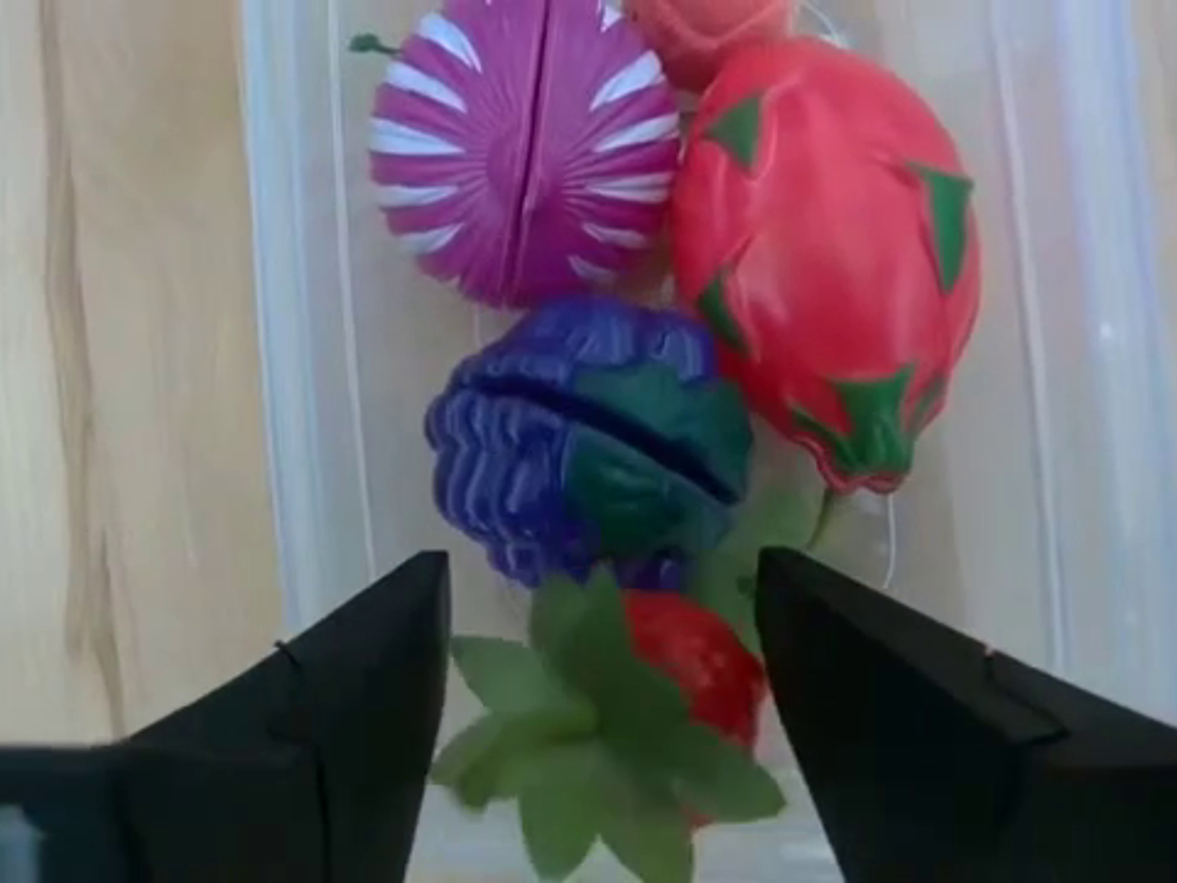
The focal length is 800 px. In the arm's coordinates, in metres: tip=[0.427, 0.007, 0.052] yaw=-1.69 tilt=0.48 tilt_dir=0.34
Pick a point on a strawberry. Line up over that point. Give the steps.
Strawberry: at (682, 675)
Where the gripper would land: (602, 580)
Gap right in the image ≈ 0.011 m
Gap up in the image ≈ -0.011 m
Image right, in the arm's axes = (cos(yaw), sin(yaw)) = (cos(-1.69), sin(-1.69)) = (-0.119, -0.993)
Image up, in the arm's axes = (-sin(yaw), cos(yaw)) = (0.993, -0.119)
Move = gap right * image right + gap up * image up = 0.011 * (-0.119, -0.993) + (-0.011) * (0.993, -0.119) = (-0.012, -0.010) m
Target = tip + move = (0.427, 0.007) + (-0.012, -0.010) = (0.415, -0.003) m
Length of the move = sqrt((-0.012)^2 + (-0.010)^2) = 0.016 m
Lined up already (within 0.02 m)? 0.016 < 0.02, so yes
